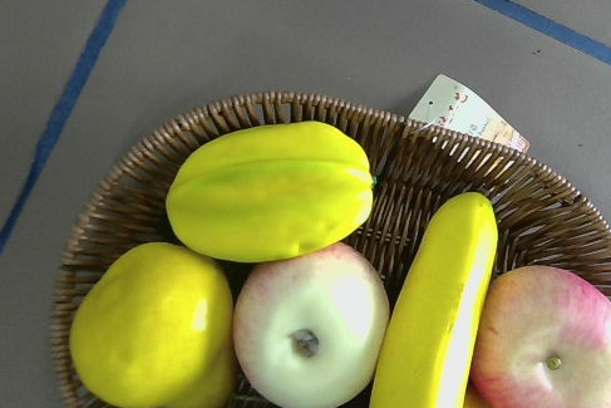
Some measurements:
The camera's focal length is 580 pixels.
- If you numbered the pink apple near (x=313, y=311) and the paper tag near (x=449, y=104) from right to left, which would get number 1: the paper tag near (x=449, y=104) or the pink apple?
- The paper tag.
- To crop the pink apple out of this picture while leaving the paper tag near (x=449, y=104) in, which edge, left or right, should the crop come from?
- Left.
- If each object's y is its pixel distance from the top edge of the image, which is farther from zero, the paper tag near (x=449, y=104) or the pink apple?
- The pink apple.
